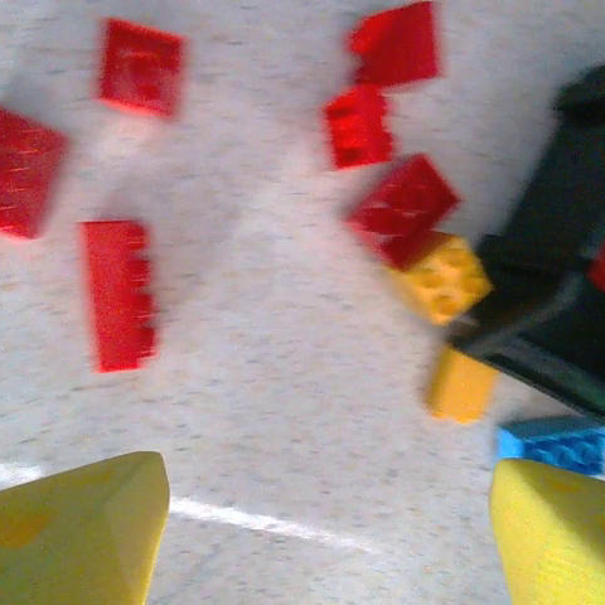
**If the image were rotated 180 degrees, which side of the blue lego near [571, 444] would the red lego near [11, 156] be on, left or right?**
right

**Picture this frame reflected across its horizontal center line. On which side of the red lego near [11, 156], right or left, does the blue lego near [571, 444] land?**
right

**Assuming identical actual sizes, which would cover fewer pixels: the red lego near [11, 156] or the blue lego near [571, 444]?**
the blue lego

